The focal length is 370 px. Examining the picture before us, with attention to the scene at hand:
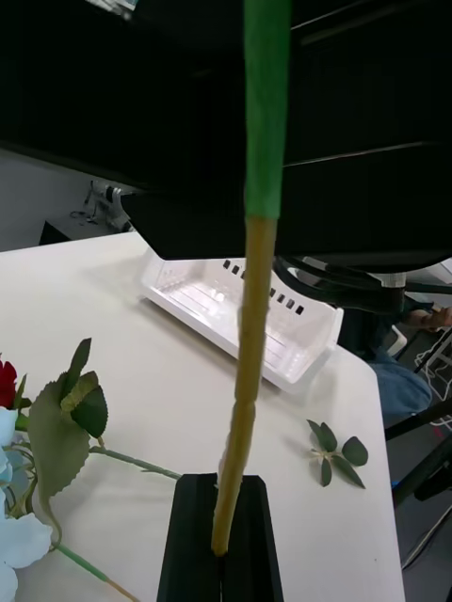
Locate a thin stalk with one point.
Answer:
(253, 283)

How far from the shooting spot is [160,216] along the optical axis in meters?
0.093

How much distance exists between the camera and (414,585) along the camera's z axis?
131.4cm

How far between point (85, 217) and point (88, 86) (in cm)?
276.6

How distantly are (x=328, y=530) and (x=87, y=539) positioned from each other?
10.91 inches

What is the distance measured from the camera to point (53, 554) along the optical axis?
0.941 ft

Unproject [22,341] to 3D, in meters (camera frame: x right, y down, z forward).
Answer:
(-0.255, 0.052, 0.463)

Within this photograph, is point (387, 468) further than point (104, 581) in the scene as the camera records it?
Yes

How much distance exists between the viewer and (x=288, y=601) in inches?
13.36

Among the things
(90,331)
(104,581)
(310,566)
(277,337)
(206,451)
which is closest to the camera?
(104,581)

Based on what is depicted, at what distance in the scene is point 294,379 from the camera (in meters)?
0.611

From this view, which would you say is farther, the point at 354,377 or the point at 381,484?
the point at 354,377

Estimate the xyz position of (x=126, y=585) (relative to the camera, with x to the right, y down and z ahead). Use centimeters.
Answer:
(-7.8, 22.8, 29.2)

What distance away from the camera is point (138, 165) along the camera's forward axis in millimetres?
79

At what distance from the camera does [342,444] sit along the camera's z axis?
0.591 m

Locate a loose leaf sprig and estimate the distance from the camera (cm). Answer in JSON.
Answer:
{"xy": [331, 453], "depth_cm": 54.9}

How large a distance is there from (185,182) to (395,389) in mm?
1340

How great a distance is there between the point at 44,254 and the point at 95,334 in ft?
0.752

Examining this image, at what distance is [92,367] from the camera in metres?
0.482
